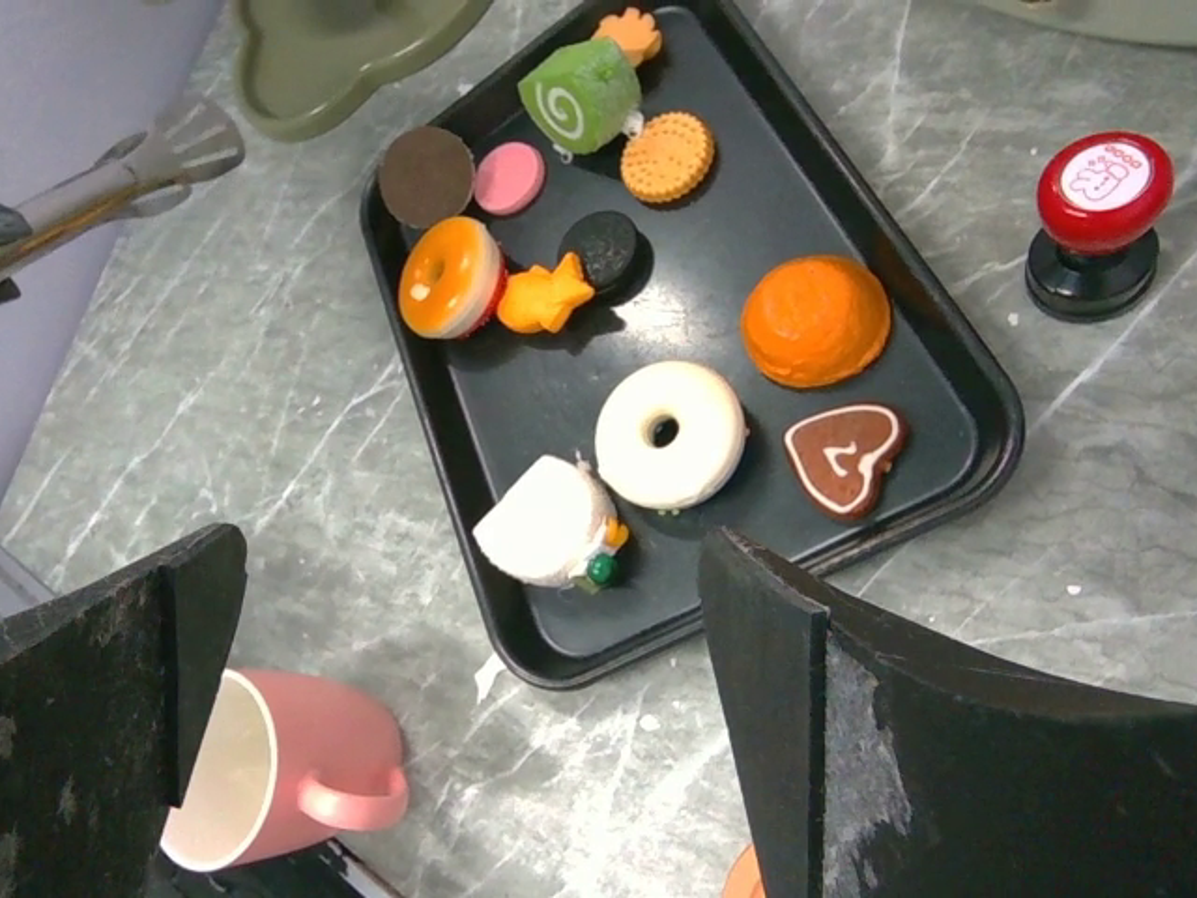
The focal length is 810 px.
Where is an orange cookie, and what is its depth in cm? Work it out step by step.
Location: (664, 163)
Endpoints: (632, 193), (702, 123)
Size in the image = √((702 − 632)² + (193 − 123)²) = 99 px
True size ≈ 4.8 cm
Depth = focal length × true size ÷ size in the image = 810 × 4.8 ÷ 99 = 39.3 cm
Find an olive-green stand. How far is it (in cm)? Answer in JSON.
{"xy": [324, 47], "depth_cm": 59.9}
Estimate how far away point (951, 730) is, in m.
0.07
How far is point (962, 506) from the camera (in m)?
0.30
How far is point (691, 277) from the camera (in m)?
0.40
